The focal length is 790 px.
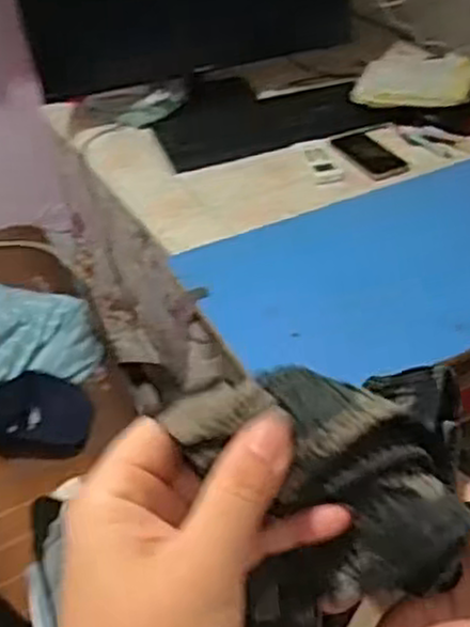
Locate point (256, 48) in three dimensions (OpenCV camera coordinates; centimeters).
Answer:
(4.6, -54.6, 167.3)

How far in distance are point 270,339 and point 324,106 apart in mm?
699

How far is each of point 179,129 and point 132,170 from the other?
0.507 ft

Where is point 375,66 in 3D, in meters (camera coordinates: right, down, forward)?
(0.298, -0.520, 1.703)

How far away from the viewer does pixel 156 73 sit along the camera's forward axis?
65.90 inches

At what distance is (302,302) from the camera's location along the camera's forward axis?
1.18 metres

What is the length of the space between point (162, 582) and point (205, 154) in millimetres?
1375

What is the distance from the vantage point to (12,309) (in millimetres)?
1524

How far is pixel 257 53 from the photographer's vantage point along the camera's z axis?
1.68m

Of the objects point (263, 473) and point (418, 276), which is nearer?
point (263, 473)

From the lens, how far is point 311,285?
1215mm

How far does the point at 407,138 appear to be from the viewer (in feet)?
5.02

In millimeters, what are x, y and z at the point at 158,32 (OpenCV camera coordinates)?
(-153, -564, 1635)

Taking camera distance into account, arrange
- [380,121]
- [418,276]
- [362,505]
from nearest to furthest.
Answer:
[362,505]
[418,276]
[380,121]

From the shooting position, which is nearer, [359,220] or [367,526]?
[367,526]

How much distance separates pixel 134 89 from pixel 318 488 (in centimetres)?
151.6

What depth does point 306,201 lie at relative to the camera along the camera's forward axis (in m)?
1.37

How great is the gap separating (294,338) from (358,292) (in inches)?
6.40

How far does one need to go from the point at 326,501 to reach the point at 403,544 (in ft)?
0.10

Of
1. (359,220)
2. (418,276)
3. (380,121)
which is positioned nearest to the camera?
(418,276)

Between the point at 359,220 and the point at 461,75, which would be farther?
the point at 461,75

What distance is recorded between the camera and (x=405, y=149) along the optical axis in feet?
4.93

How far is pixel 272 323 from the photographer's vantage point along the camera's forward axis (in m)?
1.13
